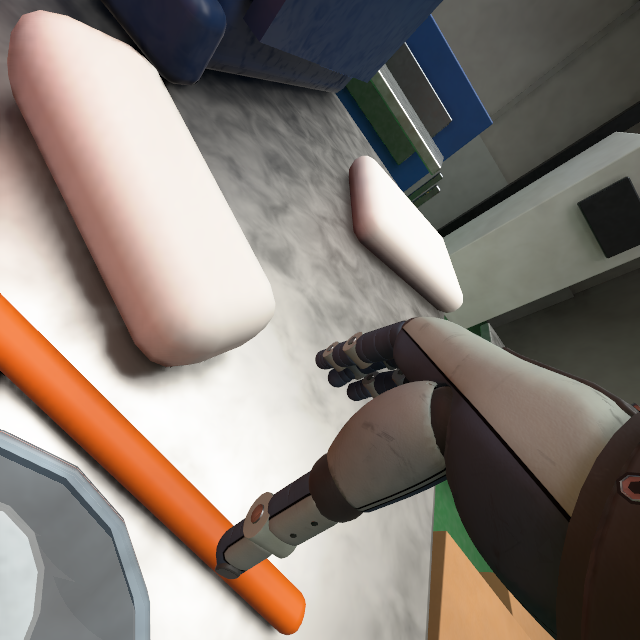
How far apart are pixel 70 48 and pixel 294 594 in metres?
0.383

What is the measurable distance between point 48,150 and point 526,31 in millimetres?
5155

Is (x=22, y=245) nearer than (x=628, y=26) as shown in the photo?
Yes

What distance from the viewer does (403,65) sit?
280.8 centimetres

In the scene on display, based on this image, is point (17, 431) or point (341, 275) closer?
point (17, 431)

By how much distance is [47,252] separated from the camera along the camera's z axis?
20.9 cm

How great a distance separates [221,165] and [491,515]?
0.432 metres

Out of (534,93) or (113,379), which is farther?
(534,93)

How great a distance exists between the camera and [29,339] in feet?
0.543

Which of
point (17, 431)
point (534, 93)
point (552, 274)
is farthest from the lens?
point (534, 93)

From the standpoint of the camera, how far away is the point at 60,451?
0.172 m

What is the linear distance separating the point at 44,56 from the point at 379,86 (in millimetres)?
2422

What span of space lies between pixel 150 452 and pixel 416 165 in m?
3.623

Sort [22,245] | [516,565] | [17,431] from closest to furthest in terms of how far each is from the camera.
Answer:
[516,565], [17,431], [22,245]

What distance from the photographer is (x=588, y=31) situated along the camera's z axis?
3.329 meters

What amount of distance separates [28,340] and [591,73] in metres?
5.359

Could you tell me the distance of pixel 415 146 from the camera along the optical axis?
2192mm

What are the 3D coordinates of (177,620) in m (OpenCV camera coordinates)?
(-0.081, 0.170, 0.177)

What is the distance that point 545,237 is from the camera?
2935 millimetres

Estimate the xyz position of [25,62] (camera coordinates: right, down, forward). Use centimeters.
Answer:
(-18.5, -16.2, 19.6)

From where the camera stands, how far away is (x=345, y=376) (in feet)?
0.595

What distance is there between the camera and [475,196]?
14.449ft

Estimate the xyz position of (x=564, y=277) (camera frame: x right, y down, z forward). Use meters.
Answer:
(2.395, -0.416, 3.053)
